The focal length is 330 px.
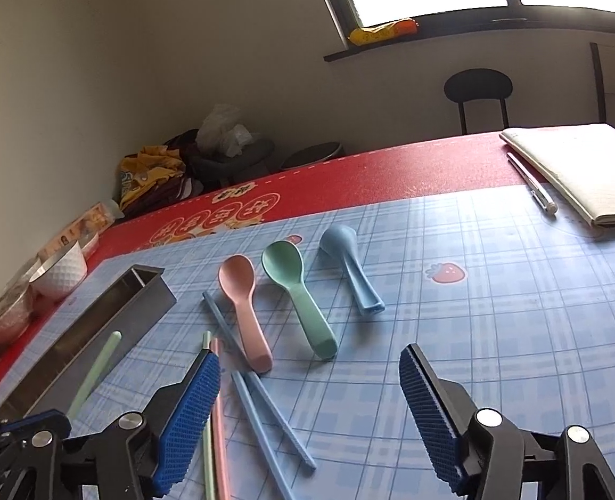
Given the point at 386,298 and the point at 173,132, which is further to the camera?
the point at 173,132

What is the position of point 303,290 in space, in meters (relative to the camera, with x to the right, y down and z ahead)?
(-0.003, 0.030, 0.245)

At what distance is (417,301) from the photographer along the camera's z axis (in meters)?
0.218

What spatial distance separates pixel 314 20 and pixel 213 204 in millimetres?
889

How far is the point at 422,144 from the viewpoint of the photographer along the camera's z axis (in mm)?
488

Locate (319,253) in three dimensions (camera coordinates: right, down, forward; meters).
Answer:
(0.011, 0.003, 0.319)

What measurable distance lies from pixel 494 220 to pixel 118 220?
1035 mm

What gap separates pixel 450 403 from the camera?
7.5cm

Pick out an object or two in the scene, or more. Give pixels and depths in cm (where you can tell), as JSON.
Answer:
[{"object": "dark chair", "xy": [477, 85], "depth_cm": 89.2}, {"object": "pen", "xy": [533, 184], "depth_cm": 27.0}, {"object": "pink chopstick", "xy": [221, 453], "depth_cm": 16.2}, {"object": "cream notebook", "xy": [600, 170]}]

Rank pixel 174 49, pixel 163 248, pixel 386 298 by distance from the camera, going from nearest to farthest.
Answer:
pixel 386 298, pixel 163 248, pixel 174 49

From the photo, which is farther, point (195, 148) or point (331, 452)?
point (195, 148)

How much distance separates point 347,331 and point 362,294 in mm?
30

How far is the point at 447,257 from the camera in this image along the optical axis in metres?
0.245

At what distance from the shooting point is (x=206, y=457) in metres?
0.160

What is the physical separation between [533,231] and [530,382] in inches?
5.78

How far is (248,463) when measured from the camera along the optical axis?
0.156m

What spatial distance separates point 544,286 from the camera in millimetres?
180

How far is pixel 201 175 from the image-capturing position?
112.9 centimetres
